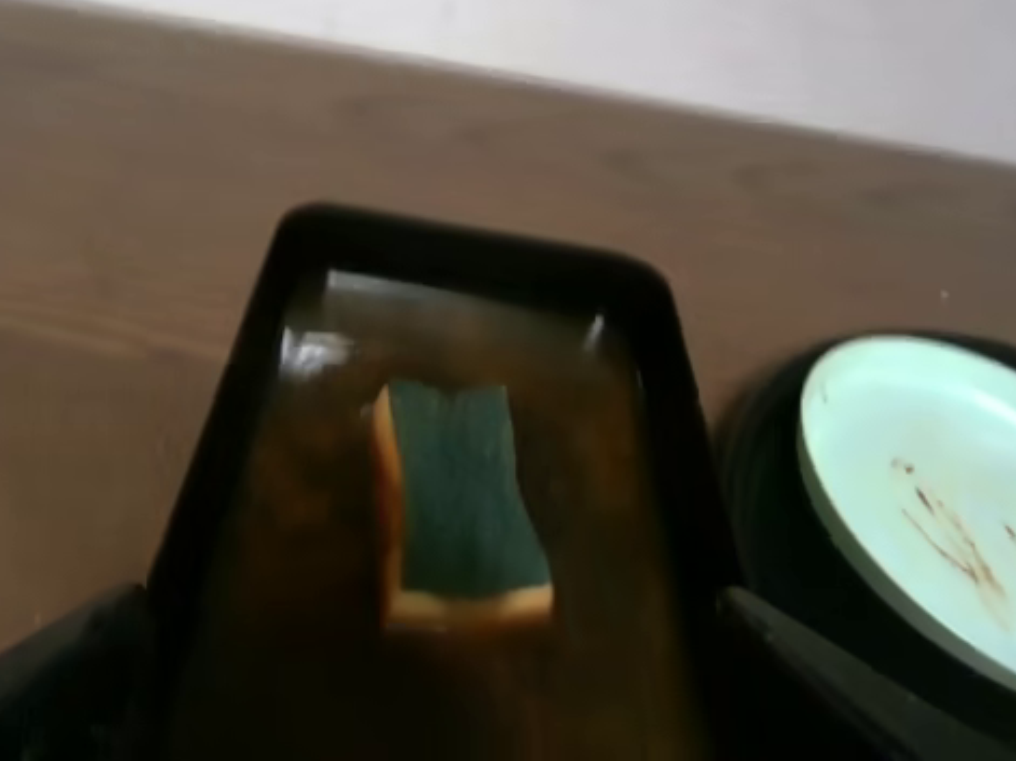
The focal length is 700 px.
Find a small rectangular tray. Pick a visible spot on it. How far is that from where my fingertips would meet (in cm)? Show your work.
Where the fingertips would meet: at (421, 621), depth ~ 9.5 cm
Small rectangular tray: at (285, 678), depth ~ 22.2 cm
Forward = object depth - fingertip depth = 22.2 - 9.5 = 12.7 cm
Right of the fingertips ~ -4.5 cm
Down from the fingertips ~ 6.3 cm
Distance = sqrt(forward**2 + right**2 + down**2) = sqrt(12.7**2 + (-4.5)**2 + 6.3**2) = 14.9 cm
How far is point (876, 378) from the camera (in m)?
0.360
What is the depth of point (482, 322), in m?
0.352
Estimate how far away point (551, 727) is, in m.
0.224
